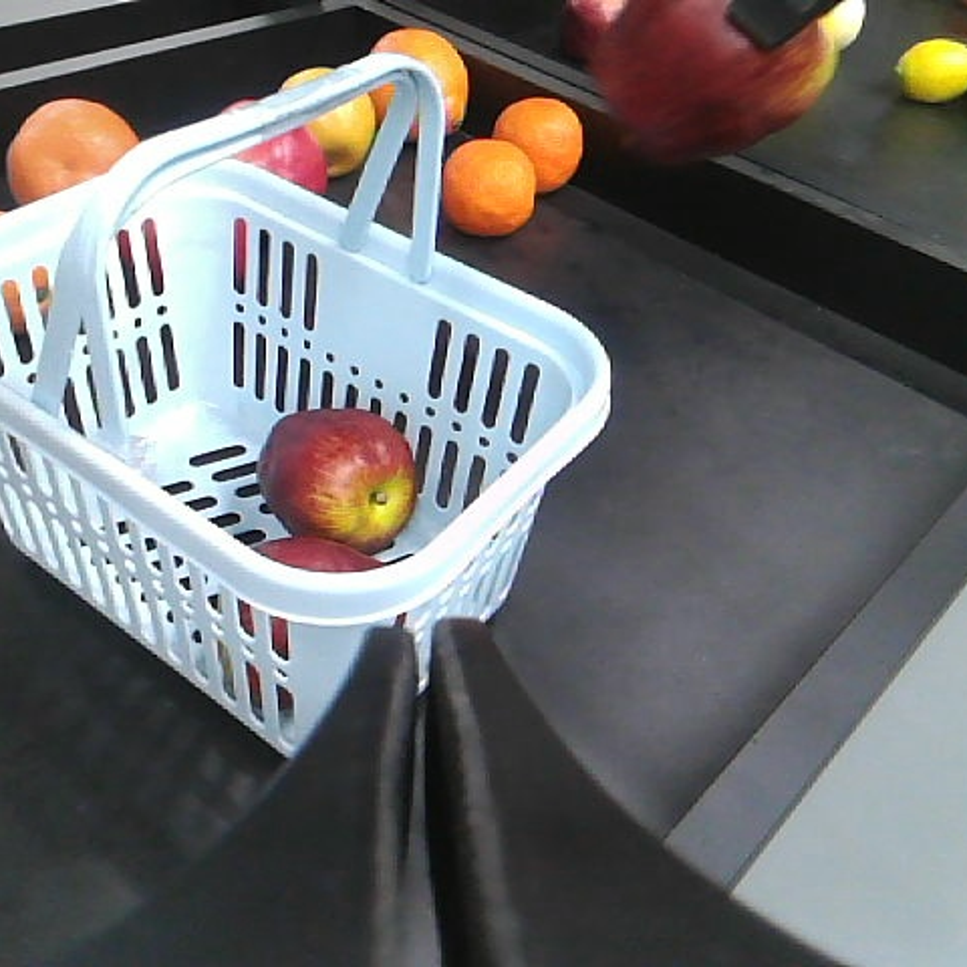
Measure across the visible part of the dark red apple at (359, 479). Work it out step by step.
Real size ≈ 8.0 cm
Edge pixels: (261, 455), (416, 493)
Apparent size = sqrt((416 - 261)^2 + (493 - 455)^2) = 160 px
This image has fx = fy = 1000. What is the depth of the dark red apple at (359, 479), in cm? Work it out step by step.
Depth = focal length * real size / apparent size = 1000 * 8.0 / 160 = 50.0 cm
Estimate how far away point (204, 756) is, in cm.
44.1
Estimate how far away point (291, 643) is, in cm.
36.9
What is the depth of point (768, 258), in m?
0.768
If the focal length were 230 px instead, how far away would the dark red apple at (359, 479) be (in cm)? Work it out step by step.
Depth = focal length * real size / apparent size = 230 * 8.0 / 160 = 11.5 cm
